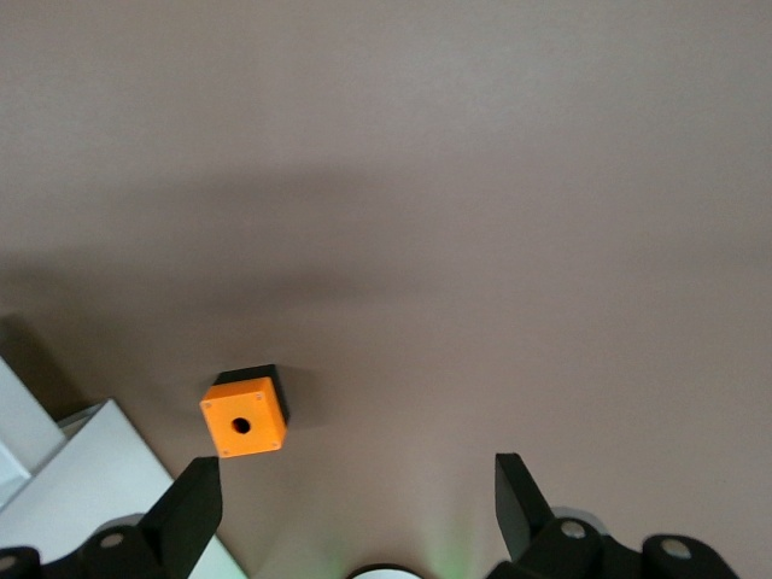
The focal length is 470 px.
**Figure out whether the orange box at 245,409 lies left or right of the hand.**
left

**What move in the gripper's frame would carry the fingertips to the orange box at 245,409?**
Left by 14.2 centimetres / down by 10.8 centimetres / forward by 33.4 centimetres

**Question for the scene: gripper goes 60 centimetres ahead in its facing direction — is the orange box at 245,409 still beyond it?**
No

